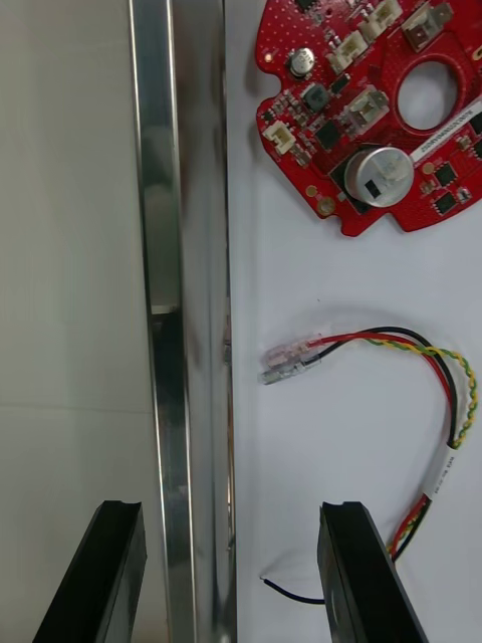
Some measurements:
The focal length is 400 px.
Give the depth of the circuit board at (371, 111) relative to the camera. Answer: 11.6 centimeters
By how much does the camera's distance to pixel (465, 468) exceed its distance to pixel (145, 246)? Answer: 4.4 centimeters
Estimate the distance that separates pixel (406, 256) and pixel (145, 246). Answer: 8.7 centimeters
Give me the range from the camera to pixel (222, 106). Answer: 12.4 centimeters
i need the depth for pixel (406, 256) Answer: 13.4 centimeters
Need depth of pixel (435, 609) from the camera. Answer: 17.8 centimeters
